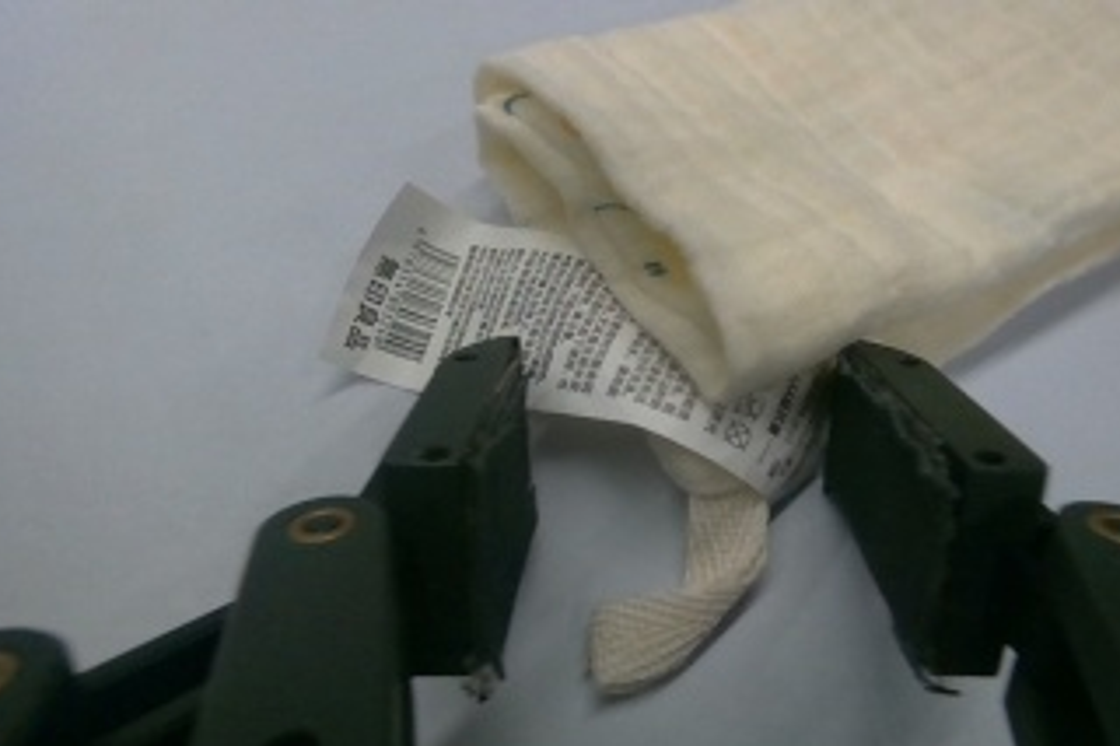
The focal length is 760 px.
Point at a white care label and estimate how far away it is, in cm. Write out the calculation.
Position in the image: (456, 281)
Opposite edges: (355, 269), (818, 427)
Size in the image = √((818 - 355)² + (427 - 269)²) = 489 px
Actual size ≈ 7.6 cm
Distance from the camera = focal length · actual size / size in the image = 760 · 7.6 / 489 = 11.8 cm
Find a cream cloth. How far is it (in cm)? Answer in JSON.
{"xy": [827, 169], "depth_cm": 11.6}
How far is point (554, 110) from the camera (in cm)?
12.3
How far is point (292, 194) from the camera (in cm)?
13.5
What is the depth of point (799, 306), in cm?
10.5
